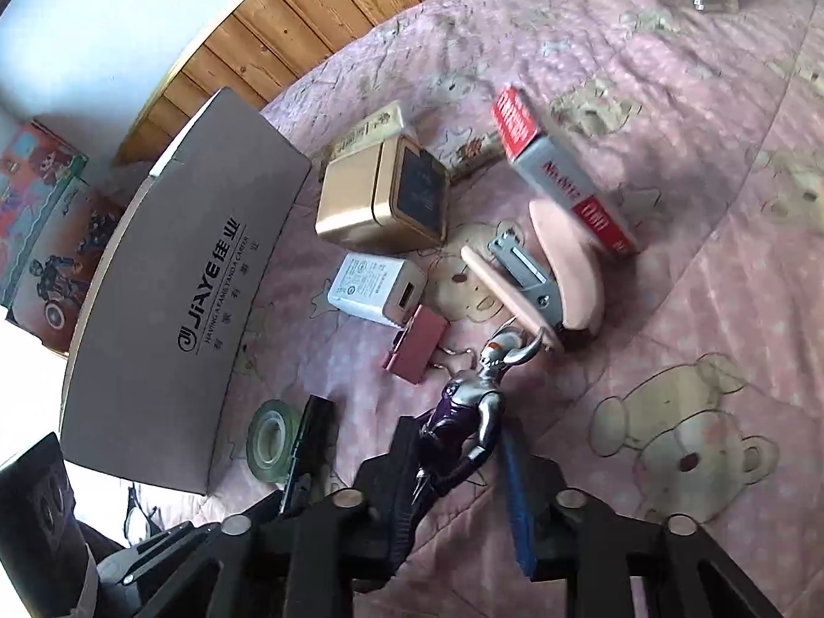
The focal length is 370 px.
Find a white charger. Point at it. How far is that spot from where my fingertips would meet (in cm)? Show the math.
Where the fingertips would meet: at (460, 434), depth ≈ 12.9 cm
White charger: at (375, 289), depth ≈ 17.2 cm
Forward = object depth - fingertip depth = 17.2 - 12.9 = 4.3 cm
Right of the fingertips ≈ -4.0 cm
Down from the fingertips ≈ -5.7 cm
Distance = √(forward² + right² + down²) = √(4.3² + (-4.0)² + (-5.7)²) = 8.2 cm
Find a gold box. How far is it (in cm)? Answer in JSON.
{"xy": [385, 195], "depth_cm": 15.4}
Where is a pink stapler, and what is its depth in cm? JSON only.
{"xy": [560, 305], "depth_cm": 12.7}
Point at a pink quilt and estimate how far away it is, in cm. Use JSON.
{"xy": [735, 116], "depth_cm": 13.2}
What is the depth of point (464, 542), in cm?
12.6
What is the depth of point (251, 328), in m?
0.251
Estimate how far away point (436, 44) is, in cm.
31.4
